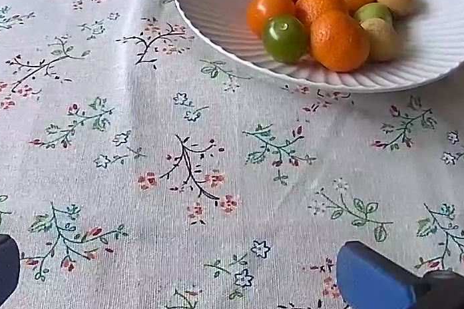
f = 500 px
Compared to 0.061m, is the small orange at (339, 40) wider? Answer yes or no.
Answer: no
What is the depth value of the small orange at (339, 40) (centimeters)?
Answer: 25.4cm
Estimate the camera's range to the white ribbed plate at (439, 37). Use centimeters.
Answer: 28.3cm
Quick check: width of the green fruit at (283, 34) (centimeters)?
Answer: 2.6cm
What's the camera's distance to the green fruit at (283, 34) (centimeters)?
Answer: 26.3cm
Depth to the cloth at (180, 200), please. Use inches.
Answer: 9.8in
